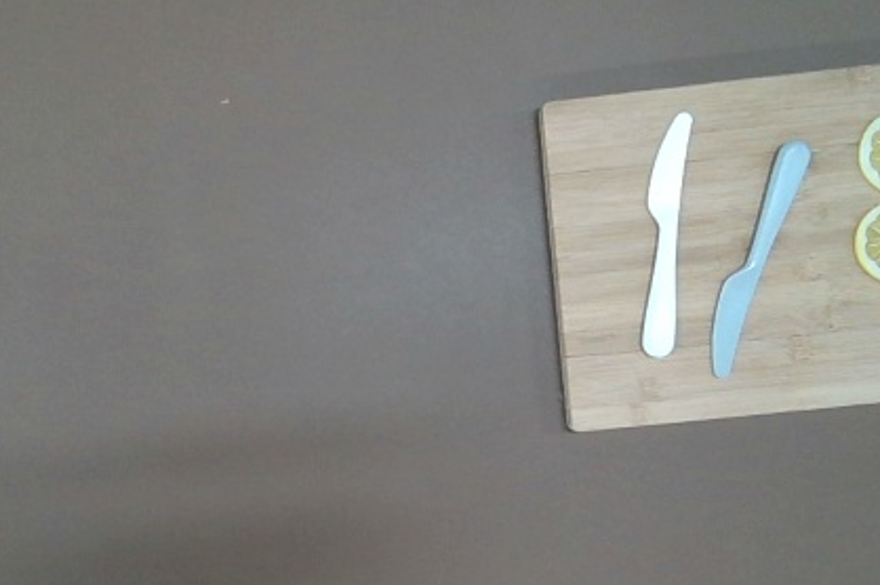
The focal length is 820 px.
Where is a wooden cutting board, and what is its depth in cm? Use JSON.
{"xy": [834, 337], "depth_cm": 57.9}
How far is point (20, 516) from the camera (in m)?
0.629
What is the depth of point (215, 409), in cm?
61.7
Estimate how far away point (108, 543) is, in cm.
62.7
